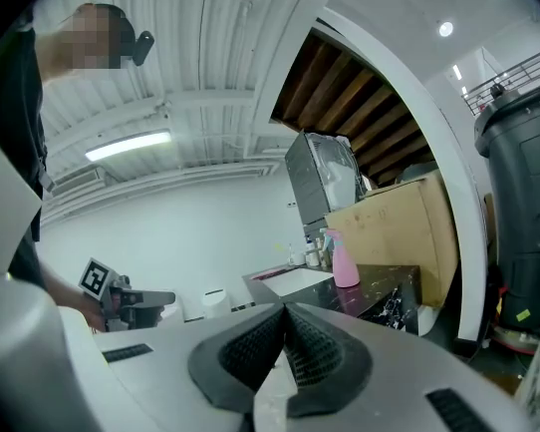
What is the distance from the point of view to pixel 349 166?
1.308 metres

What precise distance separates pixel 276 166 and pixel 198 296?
286.4 centimetres

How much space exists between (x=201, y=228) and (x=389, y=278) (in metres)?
2.837

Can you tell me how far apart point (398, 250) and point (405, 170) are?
1.101m

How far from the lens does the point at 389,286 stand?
0.312 metres

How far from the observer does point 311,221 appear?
1.426 m

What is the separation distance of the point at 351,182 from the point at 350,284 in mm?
1091

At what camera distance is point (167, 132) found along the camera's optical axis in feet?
5.000

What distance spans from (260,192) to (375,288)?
2967 millimetres

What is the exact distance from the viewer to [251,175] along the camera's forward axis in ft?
10.147

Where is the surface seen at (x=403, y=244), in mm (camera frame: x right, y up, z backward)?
(459, -96, -402)

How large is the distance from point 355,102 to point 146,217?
3730 mm

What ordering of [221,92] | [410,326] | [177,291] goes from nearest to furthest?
[410,326] → [221,92] → [177,291]

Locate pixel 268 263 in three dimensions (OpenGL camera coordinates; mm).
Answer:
(-38, -923, -2830)

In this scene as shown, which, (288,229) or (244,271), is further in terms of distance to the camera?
(288,229)

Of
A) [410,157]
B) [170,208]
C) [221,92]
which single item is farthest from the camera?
[170,208]

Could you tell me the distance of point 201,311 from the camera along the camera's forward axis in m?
2.290

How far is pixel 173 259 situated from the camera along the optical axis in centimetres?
241.6

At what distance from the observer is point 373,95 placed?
1270 mm

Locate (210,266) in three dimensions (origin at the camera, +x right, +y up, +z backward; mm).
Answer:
(-1074, -894, -2554)

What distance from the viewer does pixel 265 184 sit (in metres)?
3.245

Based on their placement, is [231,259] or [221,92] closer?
[221,92]
